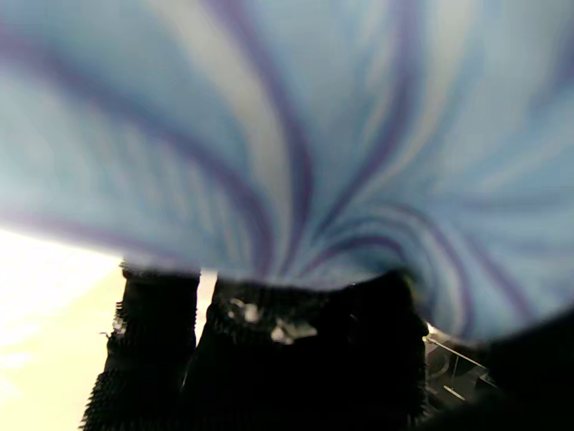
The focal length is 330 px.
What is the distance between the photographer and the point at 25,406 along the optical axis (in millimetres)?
574

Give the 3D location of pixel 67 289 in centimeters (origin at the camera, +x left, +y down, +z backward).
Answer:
(40.2, 13.6, -59.1)

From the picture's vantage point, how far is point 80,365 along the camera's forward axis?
2.017 feet

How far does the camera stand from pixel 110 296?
0.65 metres

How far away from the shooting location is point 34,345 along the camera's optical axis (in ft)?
1.88

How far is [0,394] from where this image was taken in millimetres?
550

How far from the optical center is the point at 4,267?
1.649ft

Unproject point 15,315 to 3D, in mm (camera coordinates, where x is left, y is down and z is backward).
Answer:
(459, 169, -541)

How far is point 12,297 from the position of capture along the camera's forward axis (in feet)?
1.73

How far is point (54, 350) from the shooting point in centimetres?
59.2

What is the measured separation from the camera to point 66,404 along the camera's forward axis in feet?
1.98

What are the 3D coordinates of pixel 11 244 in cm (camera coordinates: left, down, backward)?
(42.9, 4.5, -50.0)
